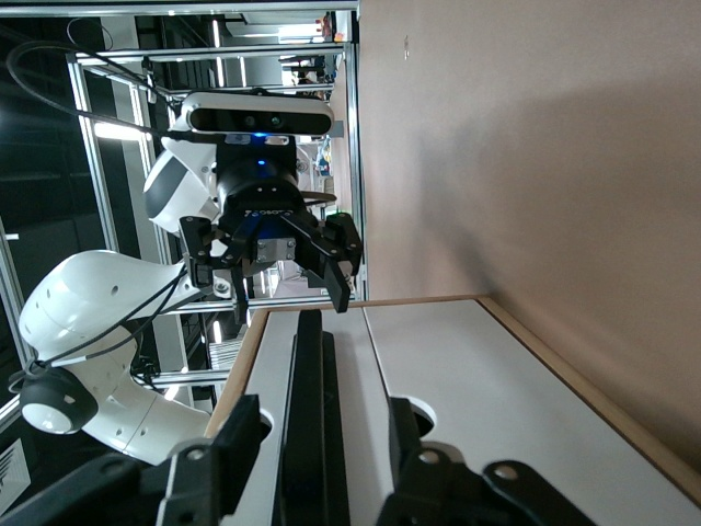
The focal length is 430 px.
What's the as-the-crow-flies distance from the point at x=433, y=32 to the handle at x=310, y=384? Roughly is fine. Answer: Roughly 44 centimetres.
Range to the handle at x=310, y=384? Roughly is fine. Answer: Roughly 20 centimetres.
What is the distance between the point at x=615, y=367 and the point at x=403, y=404, measured point to point? Roughly is fine. Answer: Roughly 13 centimetres.
please estimate depth for the point at x=583, y=488
Roughly is fine. Answer: Roughly 16 centimetres.
What's the depth to the point at x=615, y=367? Roughly is fine. Answer: Roughly 21 centimetres.
Who is nearer to the camera, the point at x=403, y=404 or the point at x=487, y=69? Answer: The point at x=403, y=404.
